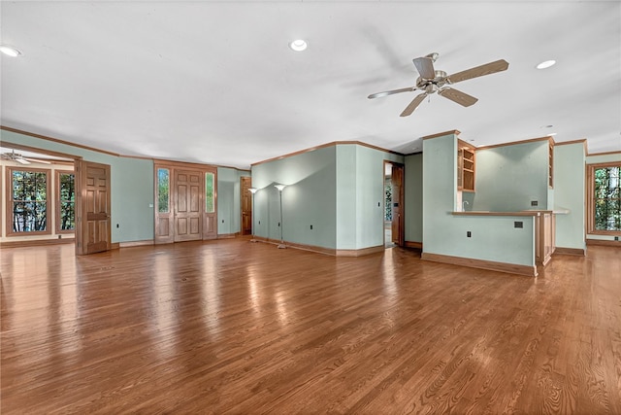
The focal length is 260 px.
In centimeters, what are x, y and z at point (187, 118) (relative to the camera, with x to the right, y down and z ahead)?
(-201, -146, 422)

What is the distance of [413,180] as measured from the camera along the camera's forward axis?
22.6ft

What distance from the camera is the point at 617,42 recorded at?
231 centimetres

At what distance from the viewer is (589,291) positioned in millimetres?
3379

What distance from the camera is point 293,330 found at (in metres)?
2.33

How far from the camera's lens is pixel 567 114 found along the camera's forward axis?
4.11 m

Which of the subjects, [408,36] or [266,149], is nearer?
[408,36]

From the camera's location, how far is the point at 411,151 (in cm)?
661

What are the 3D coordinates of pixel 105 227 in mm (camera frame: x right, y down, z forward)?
(-5301, 526, 6652)

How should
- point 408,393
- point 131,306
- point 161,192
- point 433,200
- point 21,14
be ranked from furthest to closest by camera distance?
point 161,192 → point 433,200 → point 131,306 → point 21,14 → point 408,393

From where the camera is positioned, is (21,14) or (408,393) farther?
(21,14)

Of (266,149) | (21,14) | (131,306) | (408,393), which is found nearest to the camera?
(408,393)

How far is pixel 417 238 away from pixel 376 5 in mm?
6001

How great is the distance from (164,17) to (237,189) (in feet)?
26.2

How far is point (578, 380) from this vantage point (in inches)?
65.5

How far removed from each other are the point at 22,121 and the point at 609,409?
7.52 meters

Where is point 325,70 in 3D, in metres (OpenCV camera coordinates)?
(0.16, -1.45, 2.73)

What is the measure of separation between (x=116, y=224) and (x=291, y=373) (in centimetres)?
757

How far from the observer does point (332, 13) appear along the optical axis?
1946 millimetres

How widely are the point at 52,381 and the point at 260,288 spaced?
6.96 ft

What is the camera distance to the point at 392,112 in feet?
12.9

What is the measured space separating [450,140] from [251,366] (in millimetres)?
5157
